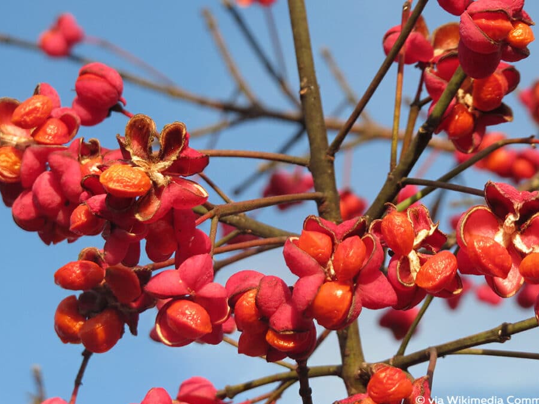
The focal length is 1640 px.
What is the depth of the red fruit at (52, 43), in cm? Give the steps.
Opposite edges: (38, 46), (69, 46)
Physical size ≈ 4.8 cm
Size in the image = 69 − 38 = 31 px
Distance from the camera = focal length × physical size ÷ size in the image = 1640 × 4.8 ÷ 31 = 253.9 cm
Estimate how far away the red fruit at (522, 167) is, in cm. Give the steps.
Opposite edges: (511, 170), (536, 170)
Physical size ≈ 3.2 cm
Size in the image = 536 − 511 = 25 px
Distance from the camera = focal length × physical size ÷ size in the image = 1640 × 3.2 ÷ 25 = 209.9 cm
